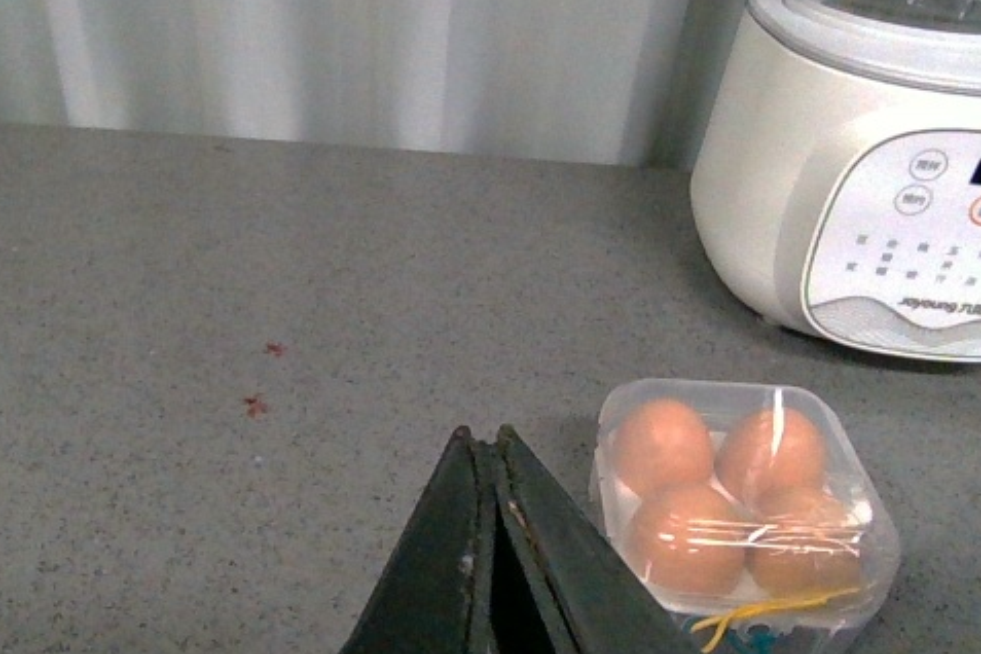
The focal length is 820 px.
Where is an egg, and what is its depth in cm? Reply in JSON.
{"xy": [661, 445], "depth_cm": 33.5}
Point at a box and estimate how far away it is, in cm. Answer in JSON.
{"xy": [749, 513], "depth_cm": 30.9}
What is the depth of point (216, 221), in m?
0.588
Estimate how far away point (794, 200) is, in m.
0.437
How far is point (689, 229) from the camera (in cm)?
60.8
